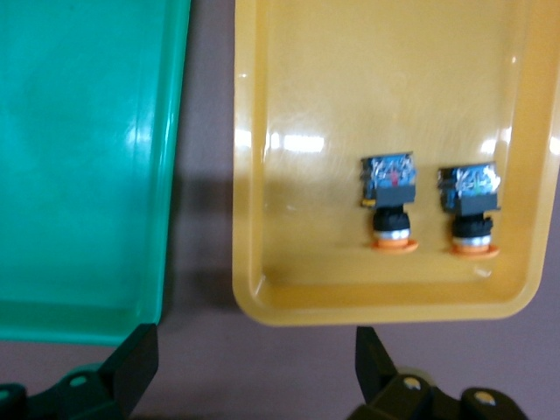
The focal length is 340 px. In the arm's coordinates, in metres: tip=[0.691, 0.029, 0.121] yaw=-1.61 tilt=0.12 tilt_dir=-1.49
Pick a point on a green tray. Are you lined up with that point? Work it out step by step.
Green tray: pixel (92, 69)
Spot straight below the gripper: (251, 276)
Offset right in the image ~ -0.114 m
Offset up in the image ~ 0.157 m
Image right, in the arm's axes = (cos(yaw), sin(yaw)) = (cos(-1.61), sin(-1.61)) = (-0.039, -0.999)
Image up, in the arm's axes = (-sin(yaw), cos(yaw)) = (0.999, -0.039)
Move = offset right * image right + offset up * image up = -0.114 * (-0.039, -0.999) + 0.157 * (0.999, -0.039) = (0.161, 0.108) m
New position = tip + move = (0.691, 0.029) + (0.161, 0.108) = (0.852, 0.137) m
Length of the move = sqrt(0.161**2 + 0.108**2) = 0.194 m
Lined up (within 0.02 m)? 0.194 >= 0.02, so no
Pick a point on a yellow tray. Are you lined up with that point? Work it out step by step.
Yellow tray: pixel (343, 80)
Spot straight below the gripper: (251, 276)
Offset right in the image ~ 0.078 m
Offset up in the image ~ 0.153 m
Image right, in the arm's axes = (cos(yaw), sin(yaw)) = (cos(-1.61), sin(-1.61)) = (-0.039, -0.999)
Image up, in the arm's axes = (-sin(yaw), cos(yaw)) = (0.999, -0.039)
Move = offset right * image right + offset up * image up = 0.078 * (-0.039, -0.999) + 0.153 * (0.999, -0.039) = (0.150, -0.084) m
New position = tip + move = (0.691, 0.029) + (0.150, -0.084) = (0.841, -0.055) m
Length of the move = sqrt(0.150**2 + (-0.084)**2) = 0.172 m
Lined up (within 0.02 m)? 0.172 >= 0.02, so no
